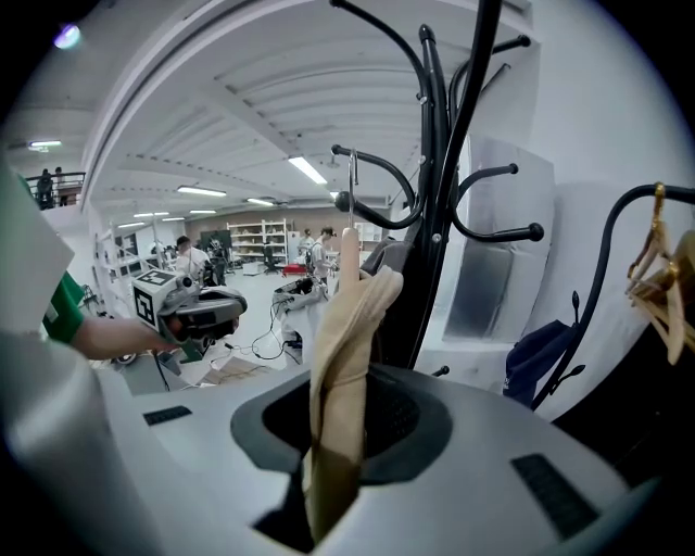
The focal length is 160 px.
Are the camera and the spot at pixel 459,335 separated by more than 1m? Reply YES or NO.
NO
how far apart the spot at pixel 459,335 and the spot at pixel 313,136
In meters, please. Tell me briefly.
It comes to 2.6m.
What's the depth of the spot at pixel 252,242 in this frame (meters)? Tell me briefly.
Somewhere near 4.5m.
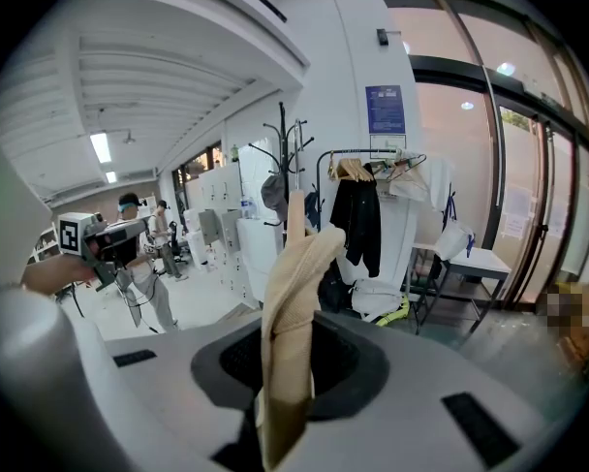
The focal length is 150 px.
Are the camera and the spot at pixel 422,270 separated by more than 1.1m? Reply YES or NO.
YES
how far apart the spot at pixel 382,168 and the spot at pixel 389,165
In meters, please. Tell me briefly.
It comes to 0.1m.
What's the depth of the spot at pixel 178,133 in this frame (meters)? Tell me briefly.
Somewhere near 2.2m.
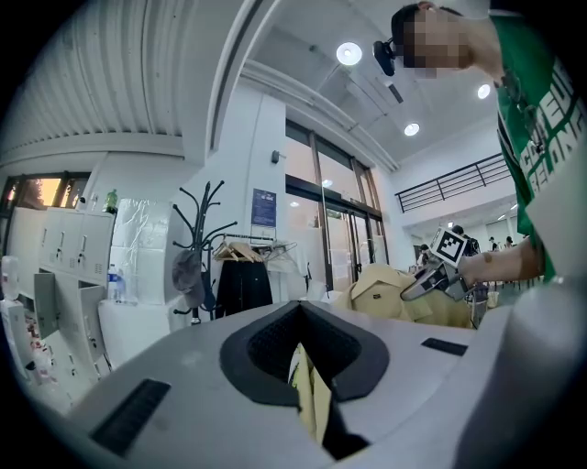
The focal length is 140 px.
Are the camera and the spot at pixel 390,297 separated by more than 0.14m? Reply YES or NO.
YES
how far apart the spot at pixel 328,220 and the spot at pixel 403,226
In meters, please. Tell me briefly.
It comes to 3.5m.
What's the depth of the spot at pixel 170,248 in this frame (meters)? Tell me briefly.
Somewhere near 0.8m.
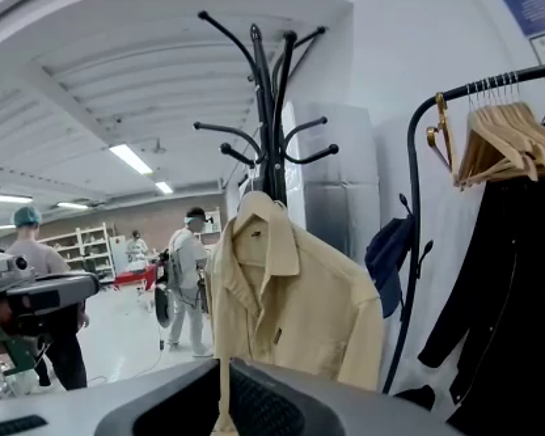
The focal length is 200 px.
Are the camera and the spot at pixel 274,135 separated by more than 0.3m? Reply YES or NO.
YES
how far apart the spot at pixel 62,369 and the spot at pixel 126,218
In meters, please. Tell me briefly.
It comes to 4.7m.
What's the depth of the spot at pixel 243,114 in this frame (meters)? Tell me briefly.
Somewhere near 2.7m.
